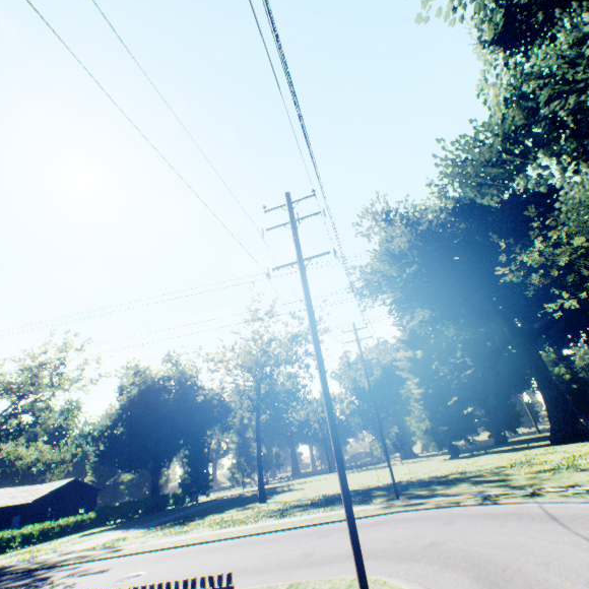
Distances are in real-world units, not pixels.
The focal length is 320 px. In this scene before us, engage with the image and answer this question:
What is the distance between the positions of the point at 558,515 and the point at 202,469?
58.7 meters

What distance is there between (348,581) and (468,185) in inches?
856

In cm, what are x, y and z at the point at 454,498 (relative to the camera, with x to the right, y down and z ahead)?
(834, 1061, 1630)

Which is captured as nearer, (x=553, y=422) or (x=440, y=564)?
(x=440, y=564)

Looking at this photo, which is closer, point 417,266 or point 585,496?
point 585,496

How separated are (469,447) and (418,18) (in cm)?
7846

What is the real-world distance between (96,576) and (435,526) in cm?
1523

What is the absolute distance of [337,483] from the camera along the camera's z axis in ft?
131

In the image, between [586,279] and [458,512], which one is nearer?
[458,512]

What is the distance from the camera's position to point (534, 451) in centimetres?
3353

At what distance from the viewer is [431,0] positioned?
50.2 ft

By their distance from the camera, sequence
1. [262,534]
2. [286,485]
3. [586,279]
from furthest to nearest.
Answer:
1. [286,485]
2. [586,279]
3. [262,534]

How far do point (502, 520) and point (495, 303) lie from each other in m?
31.7

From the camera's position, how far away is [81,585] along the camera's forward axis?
44.8 feet

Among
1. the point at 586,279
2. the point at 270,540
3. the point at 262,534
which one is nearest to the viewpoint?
the point at 270,540

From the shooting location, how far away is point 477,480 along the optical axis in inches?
832

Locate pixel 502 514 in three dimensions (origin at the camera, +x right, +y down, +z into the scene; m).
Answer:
(7.98, 8.45, 11.95)

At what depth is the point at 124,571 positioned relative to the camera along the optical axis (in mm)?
14754

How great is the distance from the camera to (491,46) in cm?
1545

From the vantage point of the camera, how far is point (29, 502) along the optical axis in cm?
4135

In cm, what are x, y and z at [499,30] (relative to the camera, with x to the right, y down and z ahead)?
(950, -1216, 1511)

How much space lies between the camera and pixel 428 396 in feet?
159

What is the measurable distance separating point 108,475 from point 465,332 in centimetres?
8473
